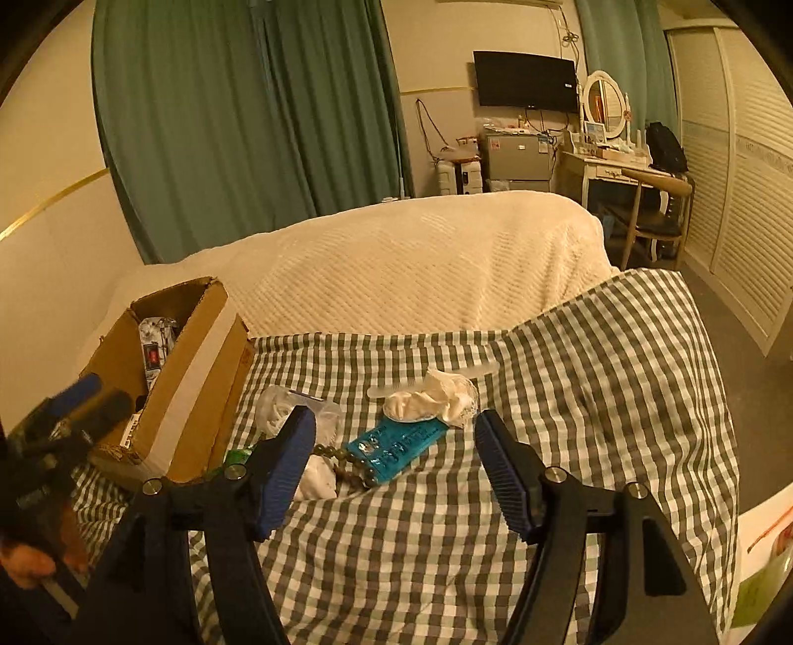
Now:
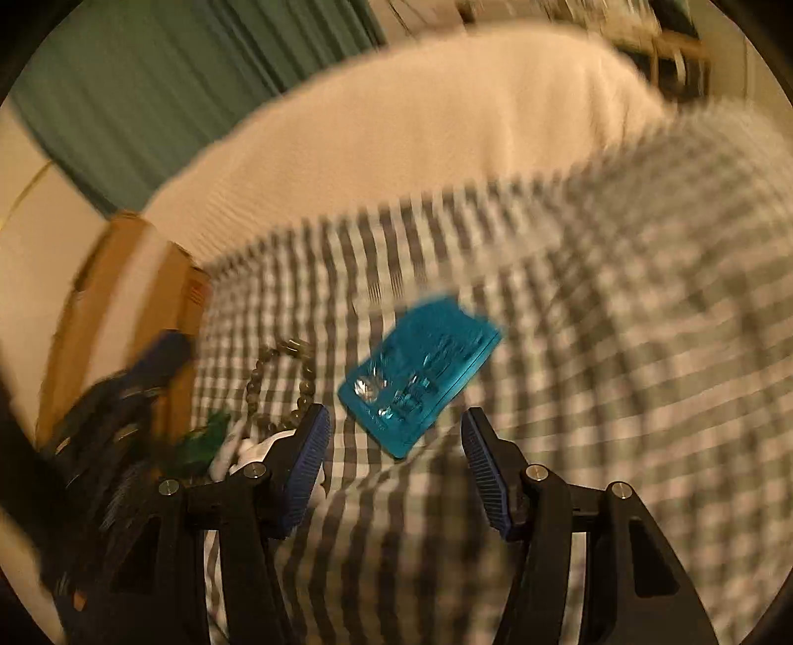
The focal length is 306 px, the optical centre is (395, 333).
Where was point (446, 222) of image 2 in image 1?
[431, 354]
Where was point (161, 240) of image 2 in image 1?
[233, 311]
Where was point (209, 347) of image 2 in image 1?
[251, 399]
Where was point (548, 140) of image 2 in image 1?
[508, 301]
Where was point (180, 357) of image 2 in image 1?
moved
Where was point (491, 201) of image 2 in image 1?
[461, 344]
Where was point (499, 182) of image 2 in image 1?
[467, 333]
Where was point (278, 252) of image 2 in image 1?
[318, 349]
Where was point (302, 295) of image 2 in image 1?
[332, 381]
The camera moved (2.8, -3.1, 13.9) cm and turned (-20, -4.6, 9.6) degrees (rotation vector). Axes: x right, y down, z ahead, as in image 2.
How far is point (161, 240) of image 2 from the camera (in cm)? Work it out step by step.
In image 1: (233, 311)
Lens distortion: too large to triangulate
Depth by eye ≈ 23.5 cm
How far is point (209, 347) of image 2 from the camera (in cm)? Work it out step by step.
In image 1: (251, 399)
Lens distortion: too large to triangulate
Depth by eye ≈ 26.0 cm
